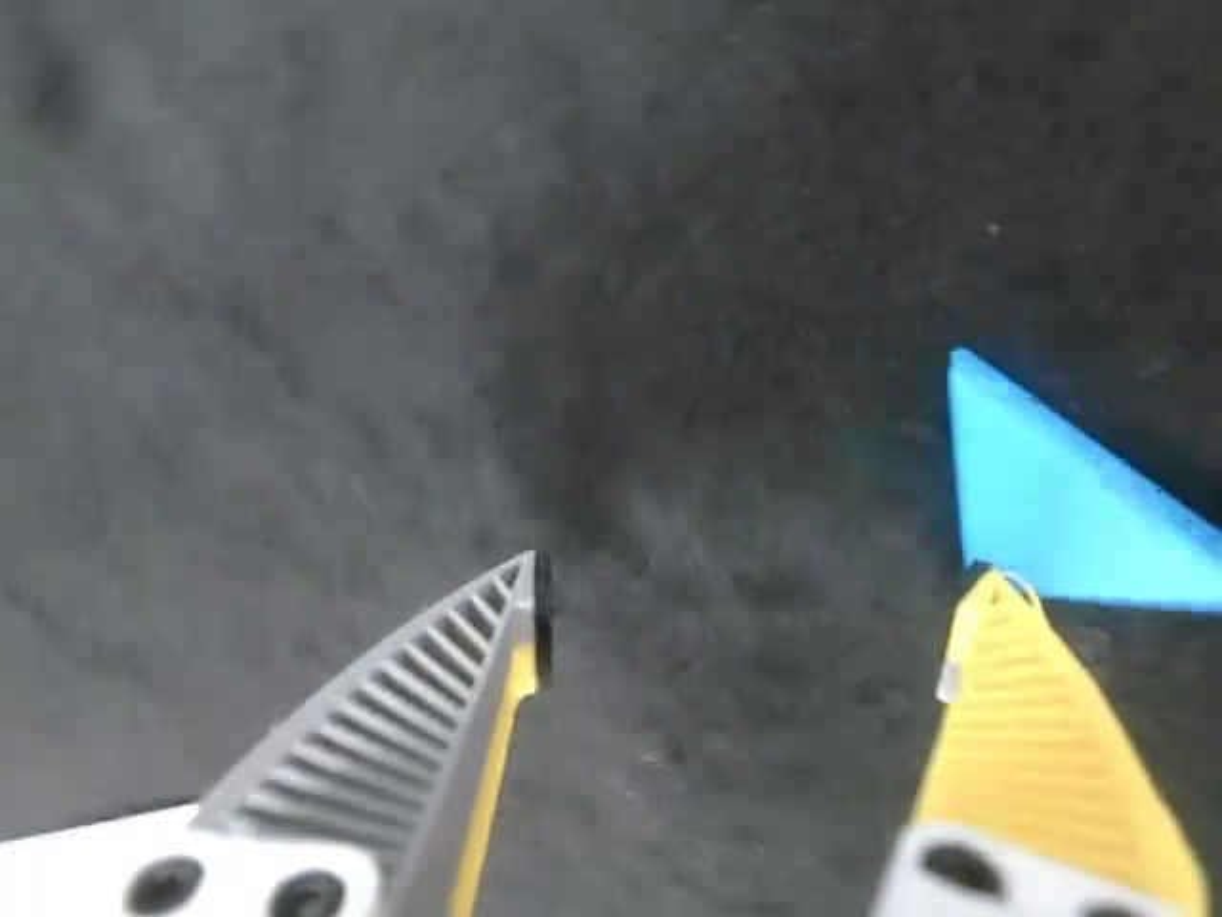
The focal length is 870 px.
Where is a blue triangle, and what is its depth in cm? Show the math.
Position in the image: (1049, 511)
Edge pixels: (1017, 577), (1108, 451)
Size in pixels = sqrt((1108 - 1017)^2 + (577 - 451)^2) = 155 px
Physical size ≈ 1.9 cm
Distance = focal length * physical size / size in pixels = 870 * 1.9 / 155 = 10.7 cm
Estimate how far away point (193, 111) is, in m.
0.110
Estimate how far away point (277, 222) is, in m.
0.114
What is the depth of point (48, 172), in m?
0.116
